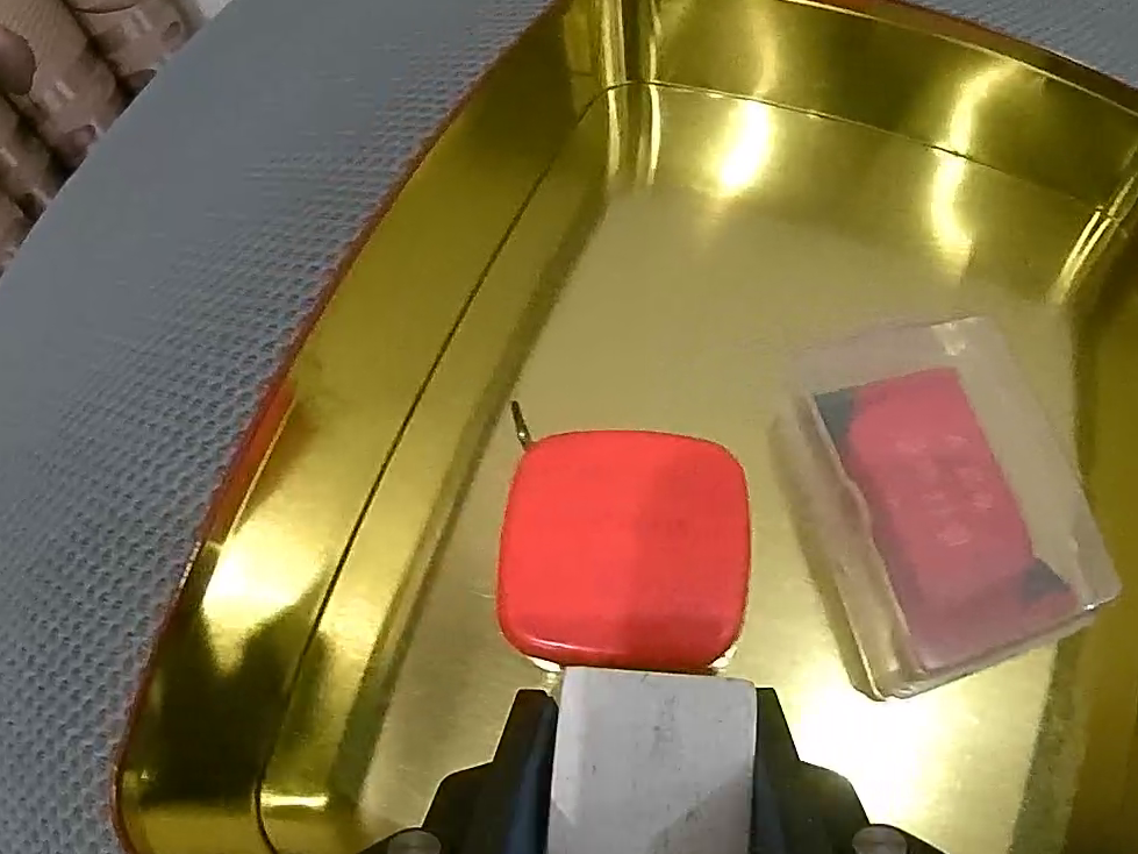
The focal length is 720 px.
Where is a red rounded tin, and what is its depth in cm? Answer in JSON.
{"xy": [624, 547], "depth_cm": 11.8}
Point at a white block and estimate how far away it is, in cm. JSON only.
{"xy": [650, 774], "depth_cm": 10.1}
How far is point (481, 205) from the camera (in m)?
0.147
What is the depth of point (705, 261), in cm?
18.1
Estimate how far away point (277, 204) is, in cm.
20.4
